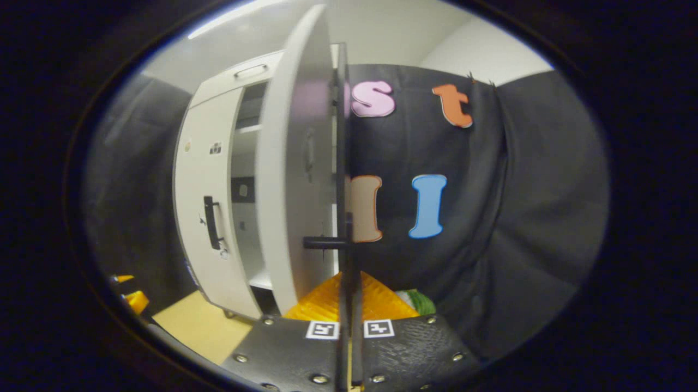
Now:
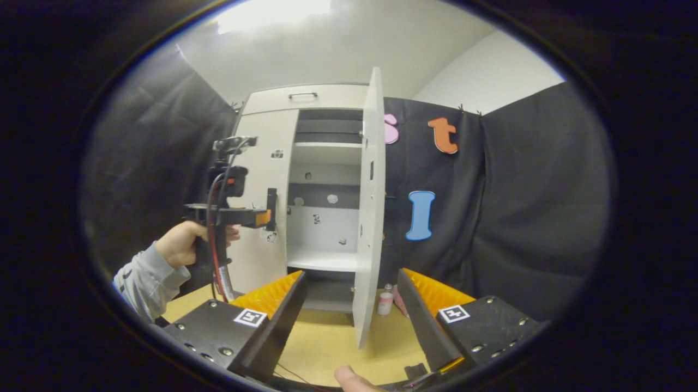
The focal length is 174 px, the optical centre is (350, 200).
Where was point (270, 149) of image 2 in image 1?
[209, 144]
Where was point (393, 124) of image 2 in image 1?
[387, 92]
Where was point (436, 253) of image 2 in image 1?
[448, 252]
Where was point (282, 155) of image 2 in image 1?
[220, 149]
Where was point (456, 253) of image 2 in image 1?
[471, 251]
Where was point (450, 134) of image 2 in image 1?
[462, 103]
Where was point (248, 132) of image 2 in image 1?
[191, 127]
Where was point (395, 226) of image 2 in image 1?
[394, 221]
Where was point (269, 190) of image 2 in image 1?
[209, 197]
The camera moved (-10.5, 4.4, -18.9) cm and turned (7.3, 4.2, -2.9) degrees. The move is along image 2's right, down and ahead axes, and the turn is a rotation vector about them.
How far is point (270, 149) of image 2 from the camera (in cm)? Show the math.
Match in image 1: (209, 144)
Lens distortion: too large to triangulate
Depth by eye ≈ 47.2 cm
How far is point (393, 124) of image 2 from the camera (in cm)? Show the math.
Match in image 1: (387, 92)
Lens distortion: too large to triangulate
Depth by eye ≈ 89.5 cm
